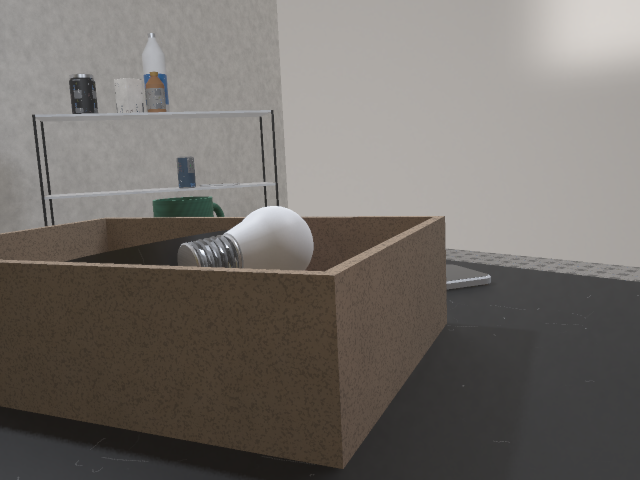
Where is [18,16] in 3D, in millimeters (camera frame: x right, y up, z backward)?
(-1596, 1183, -3043)

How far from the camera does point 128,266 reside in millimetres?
248

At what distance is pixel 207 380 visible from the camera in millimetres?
238

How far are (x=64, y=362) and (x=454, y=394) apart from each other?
0.187 m

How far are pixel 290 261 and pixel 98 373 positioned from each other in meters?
0.112

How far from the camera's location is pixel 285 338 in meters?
0.220

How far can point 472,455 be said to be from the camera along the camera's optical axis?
0.224 m

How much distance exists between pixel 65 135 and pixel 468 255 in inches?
142.58

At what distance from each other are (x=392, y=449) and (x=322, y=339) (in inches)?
2.27

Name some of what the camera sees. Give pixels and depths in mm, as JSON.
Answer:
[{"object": "bulb", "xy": [255, 243], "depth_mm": 309}]

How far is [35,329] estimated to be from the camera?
27.5cm

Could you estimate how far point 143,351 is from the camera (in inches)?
9.82

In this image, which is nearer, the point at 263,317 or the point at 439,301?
the point at 263,317

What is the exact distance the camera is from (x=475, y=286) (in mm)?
502

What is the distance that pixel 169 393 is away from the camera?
24.7cm

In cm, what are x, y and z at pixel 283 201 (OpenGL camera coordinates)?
(-35.5, 37.5, -559.0)

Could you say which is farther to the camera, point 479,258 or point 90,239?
point 479,258

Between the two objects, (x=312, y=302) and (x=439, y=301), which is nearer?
(x=312, y=302)
